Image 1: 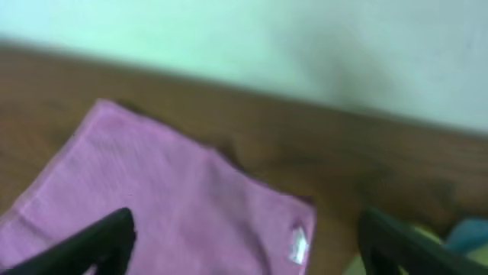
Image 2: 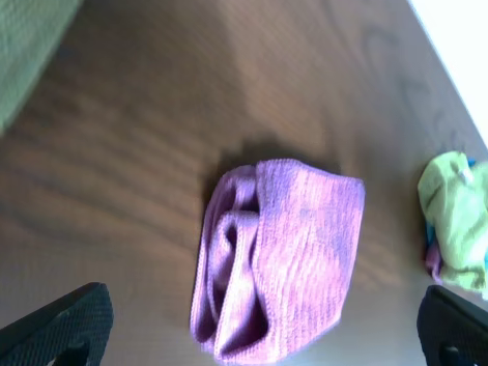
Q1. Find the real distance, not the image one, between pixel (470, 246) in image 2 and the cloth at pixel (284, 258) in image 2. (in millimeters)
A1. 423 mm

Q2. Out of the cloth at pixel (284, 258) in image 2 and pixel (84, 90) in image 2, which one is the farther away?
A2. the cloth at pixel (284, 258) in image 2

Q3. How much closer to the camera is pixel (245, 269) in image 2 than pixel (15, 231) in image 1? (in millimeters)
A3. 47 mm

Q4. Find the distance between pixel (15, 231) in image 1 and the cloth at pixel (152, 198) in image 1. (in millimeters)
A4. 130 mm

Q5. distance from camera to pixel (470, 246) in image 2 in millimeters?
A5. 486 mm

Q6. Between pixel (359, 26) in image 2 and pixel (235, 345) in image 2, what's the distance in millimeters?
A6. 306 mm

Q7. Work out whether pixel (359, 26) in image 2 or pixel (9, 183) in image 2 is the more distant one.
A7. pixel (359, 26) in image 2

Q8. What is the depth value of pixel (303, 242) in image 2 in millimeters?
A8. 220 mm

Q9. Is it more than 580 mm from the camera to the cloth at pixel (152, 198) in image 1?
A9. no

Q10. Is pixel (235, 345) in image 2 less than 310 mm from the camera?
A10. yes

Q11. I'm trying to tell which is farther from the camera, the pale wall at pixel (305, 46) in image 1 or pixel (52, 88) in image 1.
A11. pixel (52, 88) in image 1

